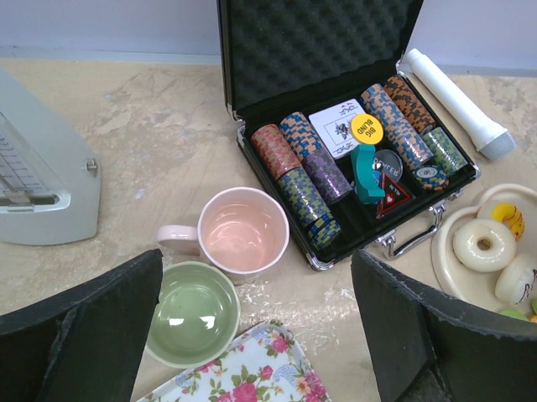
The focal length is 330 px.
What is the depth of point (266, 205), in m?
0.338
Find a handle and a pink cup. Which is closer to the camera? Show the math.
Handle: at (179, 238), depth: about 30.4 cm
Pink cup: at (241, 234), depth: about 39.3 cm
Comparison: 30.4 < 39.3
Closer to the camera: handle
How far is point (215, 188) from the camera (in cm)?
41.5
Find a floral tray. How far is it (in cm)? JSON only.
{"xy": [263, 366], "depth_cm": 34.9}
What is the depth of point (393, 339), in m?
0.098
